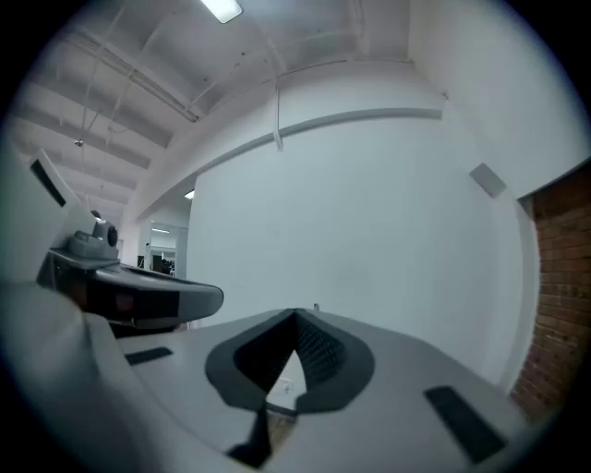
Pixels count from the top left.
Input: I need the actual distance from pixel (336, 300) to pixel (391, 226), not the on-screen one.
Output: I get 44.8 cm.
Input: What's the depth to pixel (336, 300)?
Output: The depth is 63.6 cm.
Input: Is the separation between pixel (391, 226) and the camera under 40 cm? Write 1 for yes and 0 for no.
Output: 0
